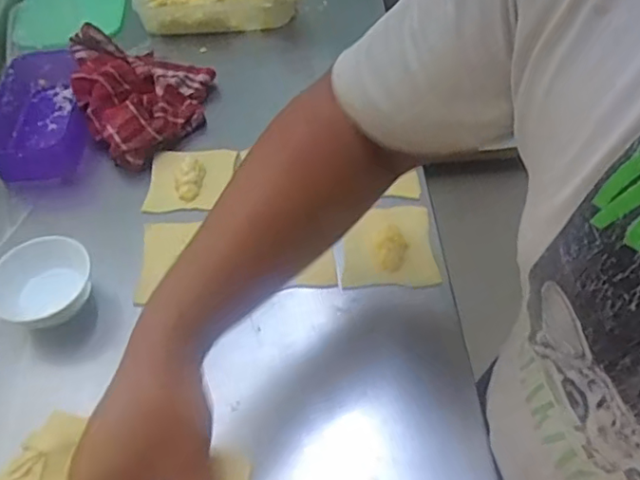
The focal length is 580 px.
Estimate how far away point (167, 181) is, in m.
0.705
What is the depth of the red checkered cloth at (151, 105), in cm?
78.3
